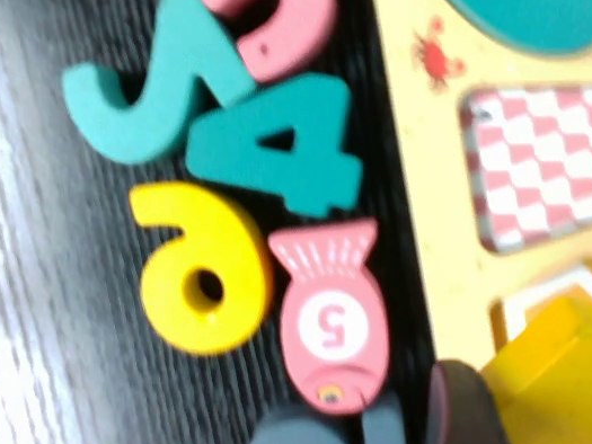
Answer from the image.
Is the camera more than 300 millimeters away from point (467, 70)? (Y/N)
N.
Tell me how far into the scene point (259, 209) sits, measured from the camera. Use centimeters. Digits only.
14.8
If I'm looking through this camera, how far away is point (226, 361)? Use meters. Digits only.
0.158
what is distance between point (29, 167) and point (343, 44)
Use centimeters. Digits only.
7.7
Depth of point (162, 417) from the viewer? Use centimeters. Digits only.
16.3
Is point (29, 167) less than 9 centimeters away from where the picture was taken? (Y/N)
N.
